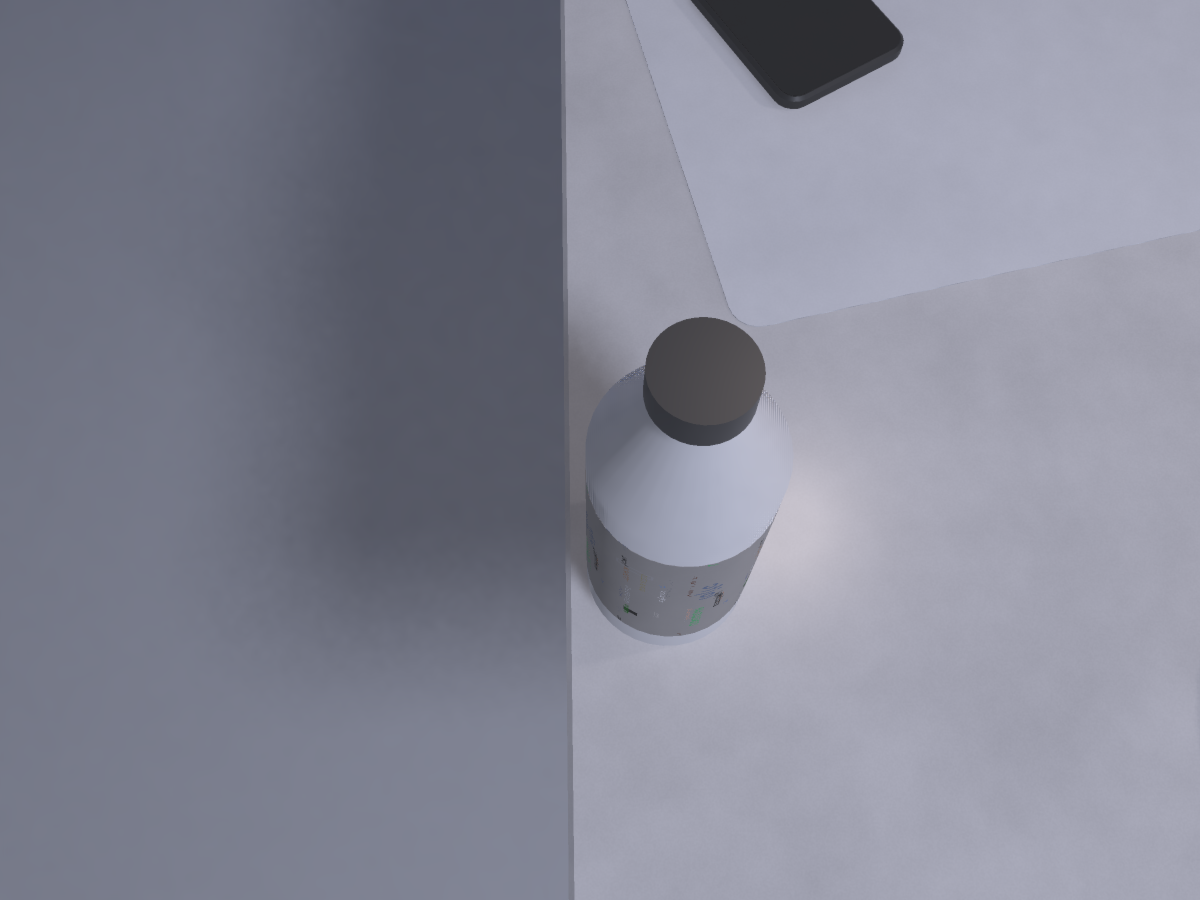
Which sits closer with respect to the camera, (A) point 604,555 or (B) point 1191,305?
(A) point 604,555

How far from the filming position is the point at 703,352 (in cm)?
28.9

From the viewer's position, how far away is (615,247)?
1.633 feet

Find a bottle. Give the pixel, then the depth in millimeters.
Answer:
(683, 483), 307 millimeters

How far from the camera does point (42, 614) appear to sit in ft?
4.124

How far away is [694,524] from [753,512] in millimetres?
17

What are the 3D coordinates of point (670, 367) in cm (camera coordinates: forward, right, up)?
(28.7, 1.7, 2.0)

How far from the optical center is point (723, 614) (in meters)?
0.416

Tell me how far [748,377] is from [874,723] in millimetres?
189

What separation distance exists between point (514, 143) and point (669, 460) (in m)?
1.269

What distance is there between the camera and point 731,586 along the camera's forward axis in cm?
37.7

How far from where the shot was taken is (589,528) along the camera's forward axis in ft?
1.222

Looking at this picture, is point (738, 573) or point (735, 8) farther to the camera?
point (735, 8)

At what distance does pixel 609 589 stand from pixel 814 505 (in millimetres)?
102

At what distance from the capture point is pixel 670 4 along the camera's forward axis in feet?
1.802

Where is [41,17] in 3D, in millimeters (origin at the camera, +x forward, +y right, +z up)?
(1577, -760, 589)

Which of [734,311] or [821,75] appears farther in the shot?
[821,75]

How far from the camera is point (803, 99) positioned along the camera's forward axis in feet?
1.705
